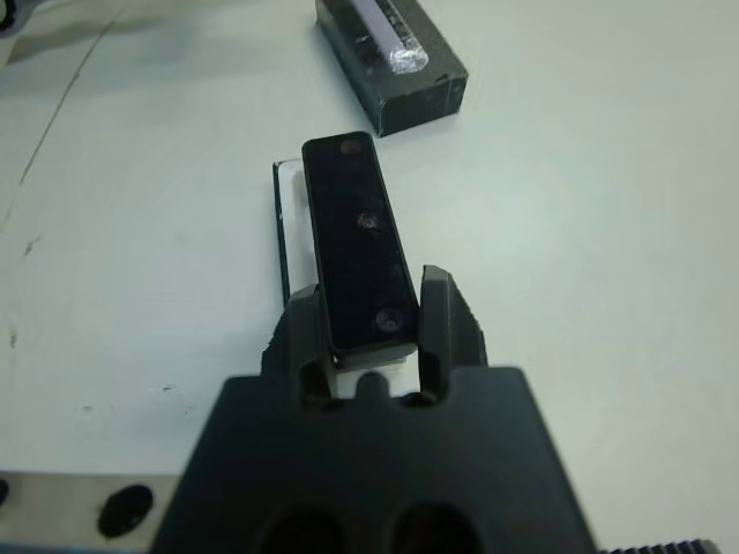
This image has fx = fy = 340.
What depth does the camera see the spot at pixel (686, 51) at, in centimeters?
That's 23.6 cm.
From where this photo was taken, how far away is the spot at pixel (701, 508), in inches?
Roughly 5.6 in.
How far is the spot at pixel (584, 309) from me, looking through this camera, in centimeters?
Roughly 17.2 cm.
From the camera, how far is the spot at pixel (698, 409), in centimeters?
Approximately 15.6 cm.
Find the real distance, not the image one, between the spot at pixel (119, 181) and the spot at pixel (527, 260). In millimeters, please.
That's roughly 232 mm.
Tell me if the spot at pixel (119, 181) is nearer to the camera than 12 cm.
nope
